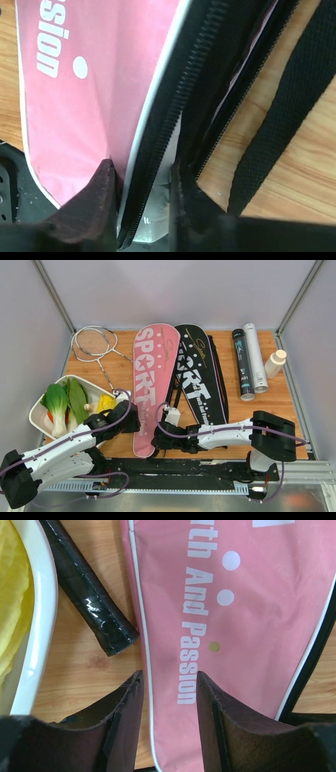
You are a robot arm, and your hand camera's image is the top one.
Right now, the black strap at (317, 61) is 91 mm from the gripper tips.
